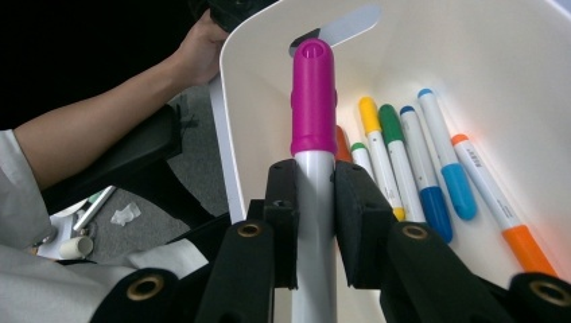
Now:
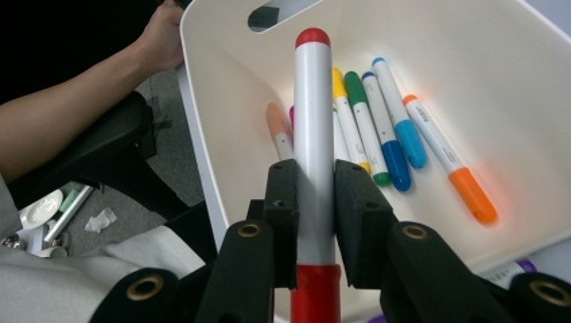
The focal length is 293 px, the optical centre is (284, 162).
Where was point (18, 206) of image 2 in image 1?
[49, 212]
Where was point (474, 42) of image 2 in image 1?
[553, 95]
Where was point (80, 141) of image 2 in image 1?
[111, 154]
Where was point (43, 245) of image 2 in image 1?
[72, 234]
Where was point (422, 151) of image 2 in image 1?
[471, 200]
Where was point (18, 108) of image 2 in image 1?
[55, 119]
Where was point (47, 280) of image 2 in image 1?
[72, 296]
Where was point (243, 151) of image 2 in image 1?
hidden
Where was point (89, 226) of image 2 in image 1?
[115, 219]
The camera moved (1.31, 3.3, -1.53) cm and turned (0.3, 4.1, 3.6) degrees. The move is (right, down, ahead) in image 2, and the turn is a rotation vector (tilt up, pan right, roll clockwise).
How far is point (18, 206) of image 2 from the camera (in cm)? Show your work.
In image 1: (49, 212)
Lens distortion: small
Without the rotation = (49, 212) rotated by (-0.3, -4.1, -3.6) degrees = (16, 233)
Shift in y = 233 - 206 = 27 px
Pixels from centre = 233 - 162 = 71 px
Depth = (focal length * move down - pixels from centre * move ahead) / shift = (293 * 3.3 - 71 * (-1.53)) / 27 = (966.9 - (-108.63)) / 27 = 1075.53 / 27 = 39.8 cm
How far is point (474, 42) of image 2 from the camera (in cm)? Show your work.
In image 1: (553, 95)
Lens distortion: small
Without the rotation = (553, 95) rotated by (-0.3, -4.1, -3.6) degrees = (512, 85)
Shift in y = 85 - 42 = 43 px
Pixels from centre = 85 - 162 = -77 px
Depth = (focal length * move down - pixels from centre * move ahead) / shift = (293 * 3.3 - (-77) * (-1.53)) / 43 = (966.9 - 117.81) / 43 = 849.09 / 43 = 19.7 cm
